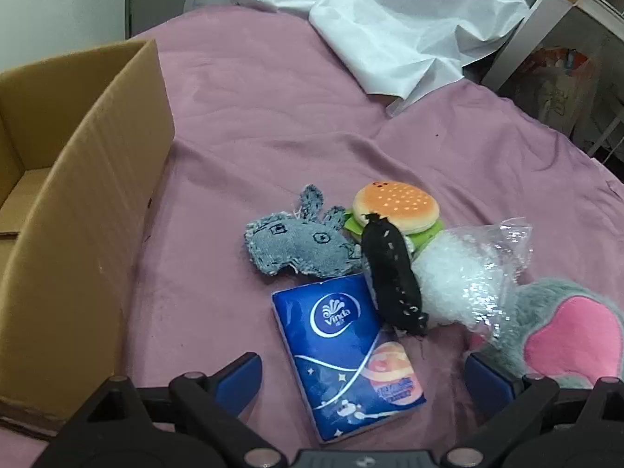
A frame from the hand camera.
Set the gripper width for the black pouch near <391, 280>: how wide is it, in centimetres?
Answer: 1.7 centimetres
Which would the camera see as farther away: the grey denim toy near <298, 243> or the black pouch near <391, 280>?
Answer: The grey denim toy is the farther one.
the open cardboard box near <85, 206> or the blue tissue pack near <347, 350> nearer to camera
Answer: Going with the open cardboard box.
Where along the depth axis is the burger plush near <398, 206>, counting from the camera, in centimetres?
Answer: Somewhere near 19.0 centimetres.
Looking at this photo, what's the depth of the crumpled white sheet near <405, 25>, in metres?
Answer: Around 0.447 metres.
